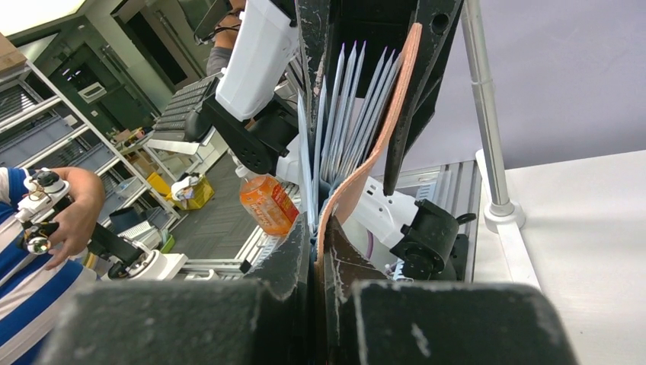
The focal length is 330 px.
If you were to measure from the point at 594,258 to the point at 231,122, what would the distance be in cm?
50.8

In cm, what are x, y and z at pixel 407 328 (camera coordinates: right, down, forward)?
(0.8, 1.4, 3.1)

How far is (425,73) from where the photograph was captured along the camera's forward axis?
151mm

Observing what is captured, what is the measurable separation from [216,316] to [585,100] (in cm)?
69.6

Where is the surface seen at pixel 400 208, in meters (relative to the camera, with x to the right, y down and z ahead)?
(0.103, 0.033, 0.431)

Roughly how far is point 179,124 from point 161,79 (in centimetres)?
477.1

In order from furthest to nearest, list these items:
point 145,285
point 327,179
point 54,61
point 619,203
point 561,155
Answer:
point 54,61 > point 561,155 > point 619,203 > point 327,179 > point 145,285

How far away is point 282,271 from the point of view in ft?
0.273

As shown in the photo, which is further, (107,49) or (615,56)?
(107,49)

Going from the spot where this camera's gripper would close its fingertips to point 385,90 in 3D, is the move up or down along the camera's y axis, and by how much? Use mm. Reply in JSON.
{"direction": "up", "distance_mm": 52}

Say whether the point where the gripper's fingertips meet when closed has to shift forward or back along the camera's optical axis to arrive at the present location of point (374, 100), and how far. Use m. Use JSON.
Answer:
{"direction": "back", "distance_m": 0.027}

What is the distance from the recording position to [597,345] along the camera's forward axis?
1.183ft

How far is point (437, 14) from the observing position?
148 millimetres

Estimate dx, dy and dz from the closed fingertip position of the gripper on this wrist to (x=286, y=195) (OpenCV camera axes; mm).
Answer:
(-84, 13, 656)

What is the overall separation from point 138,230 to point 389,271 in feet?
9.992

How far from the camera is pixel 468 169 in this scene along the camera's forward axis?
0.688 meters

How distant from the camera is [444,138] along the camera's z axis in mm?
704

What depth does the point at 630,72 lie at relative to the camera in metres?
0.494

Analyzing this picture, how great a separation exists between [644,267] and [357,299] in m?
0.539

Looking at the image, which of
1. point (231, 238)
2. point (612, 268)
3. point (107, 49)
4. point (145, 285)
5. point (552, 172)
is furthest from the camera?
point (107, 49)

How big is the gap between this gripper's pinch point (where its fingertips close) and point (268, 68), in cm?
24.7

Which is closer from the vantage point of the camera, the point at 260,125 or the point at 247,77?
the point at 247,77

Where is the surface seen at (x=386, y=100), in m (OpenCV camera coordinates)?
(0.025, -0.031, 0.124)

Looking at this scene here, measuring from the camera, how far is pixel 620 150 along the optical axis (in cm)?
56.4

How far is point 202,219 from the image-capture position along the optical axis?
3.324 m

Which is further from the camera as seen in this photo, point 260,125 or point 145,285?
point 260,125

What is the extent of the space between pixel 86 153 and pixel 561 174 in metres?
3.700
